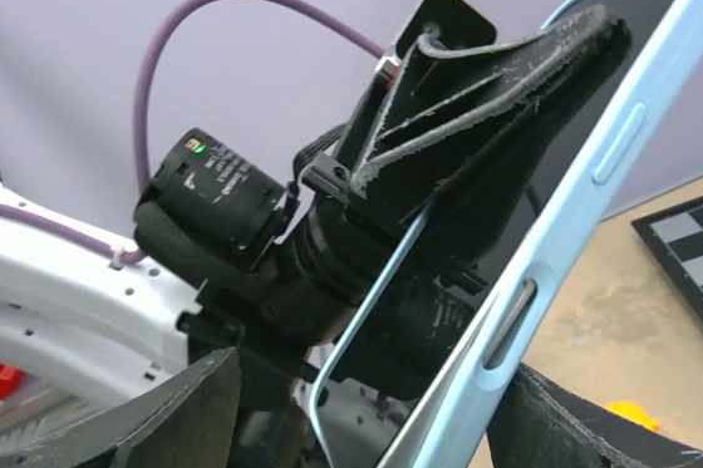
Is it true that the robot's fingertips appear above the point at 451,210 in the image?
no
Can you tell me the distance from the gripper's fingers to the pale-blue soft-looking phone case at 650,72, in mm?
around 100 mm
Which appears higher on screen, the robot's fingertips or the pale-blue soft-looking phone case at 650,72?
the pale-blue soft-looking phone case at 650,72
